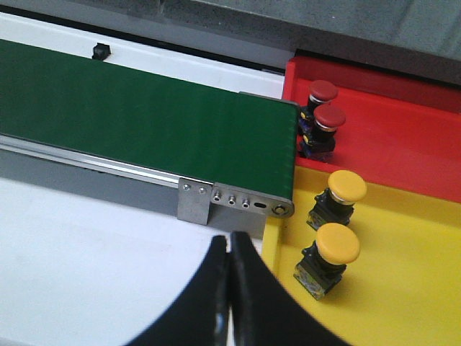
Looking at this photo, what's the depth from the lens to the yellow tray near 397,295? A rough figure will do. Seen from the camera, the yellow tray near 397,295 lies at a depth of 35 centimeters.
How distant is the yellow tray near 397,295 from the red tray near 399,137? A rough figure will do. The distance of the red tray near 399,137 from the yellow tray near 397,295 is about 26 centimeters.
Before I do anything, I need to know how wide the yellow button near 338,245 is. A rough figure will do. To fit around the yellow button near 338,245, the fingers should spread 4 centimeters.
